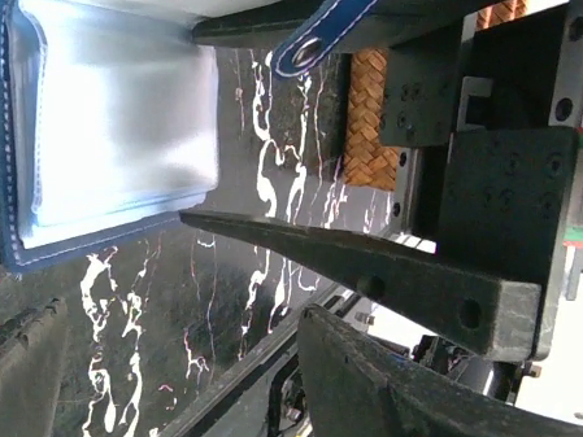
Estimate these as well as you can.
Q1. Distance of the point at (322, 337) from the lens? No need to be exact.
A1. I'd estimate 12 centimetres.

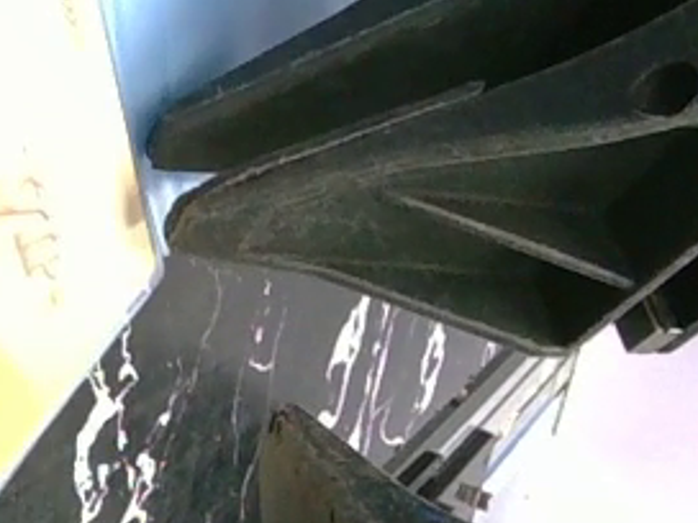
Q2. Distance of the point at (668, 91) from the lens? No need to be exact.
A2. I'd estimate 17 centimetres.

